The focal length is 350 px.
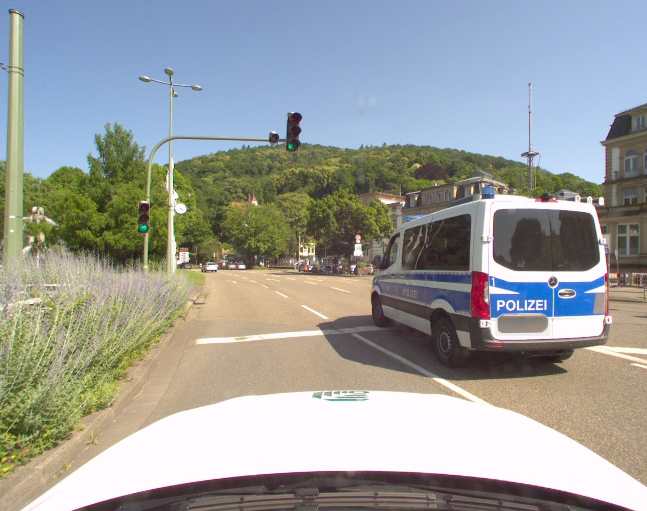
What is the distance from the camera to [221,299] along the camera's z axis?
14.5 m

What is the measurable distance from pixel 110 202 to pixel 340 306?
34961mm

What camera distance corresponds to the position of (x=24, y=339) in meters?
2.57

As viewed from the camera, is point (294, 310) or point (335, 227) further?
point (335, 227)

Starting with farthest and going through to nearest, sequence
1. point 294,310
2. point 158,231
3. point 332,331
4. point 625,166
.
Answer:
point 158,231, point 625,166, point 294,310, point 332,331

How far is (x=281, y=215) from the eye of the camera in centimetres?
8016

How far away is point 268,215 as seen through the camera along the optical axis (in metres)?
76.7

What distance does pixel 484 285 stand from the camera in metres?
4.16

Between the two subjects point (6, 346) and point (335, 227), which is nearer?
point (6, 346)

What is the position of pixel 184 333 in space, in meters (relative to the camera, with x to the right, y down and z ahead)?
(-3.11, 1.73, 7.96)

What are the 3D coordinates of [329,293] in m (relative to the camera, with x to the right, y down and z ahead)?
(0.30, 1.79, 16.49)

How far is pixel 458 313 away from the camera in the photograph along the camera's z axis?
4.56 meters

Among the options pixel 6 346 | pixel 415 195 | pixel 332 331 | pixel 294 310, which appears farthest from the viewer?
pixel 415 195

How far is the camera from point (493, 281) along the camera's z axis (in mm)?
4102

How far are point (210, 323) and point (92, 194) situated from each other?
117 feet

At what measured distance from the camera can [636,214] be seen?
30252 millimetres

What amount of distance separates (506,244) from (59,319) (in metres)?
5.25

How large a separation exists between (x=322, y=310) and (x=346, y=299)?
2.91 metres

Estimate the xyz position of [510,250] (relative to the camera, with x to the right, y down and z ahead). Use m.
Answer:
(2.59, -0.07, 4.75)

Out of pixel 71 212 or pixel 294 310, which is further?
pixel 71 212

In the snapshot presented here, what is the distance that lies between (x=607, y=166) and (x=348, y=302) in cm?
4131

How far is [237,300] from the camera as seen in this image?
46.8ft

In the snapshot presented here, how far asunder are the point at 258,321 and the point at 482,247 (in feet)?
21.6
